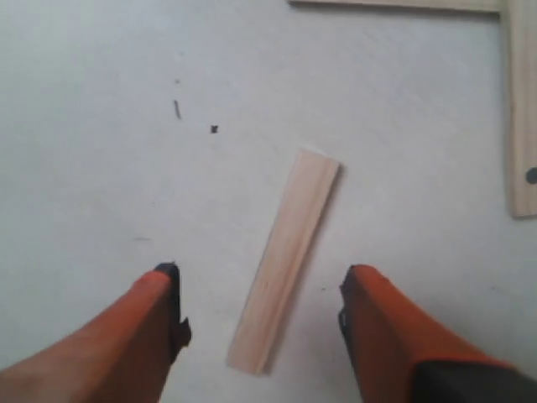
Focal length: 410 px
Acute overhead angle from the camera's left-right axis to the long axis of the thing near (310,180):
72 deg
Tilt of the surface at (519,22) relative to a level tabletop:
5 deg
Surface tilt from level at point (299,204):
19 deg
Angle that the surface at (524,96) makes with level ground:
19 deg
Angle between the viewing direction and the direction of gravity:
13 deg
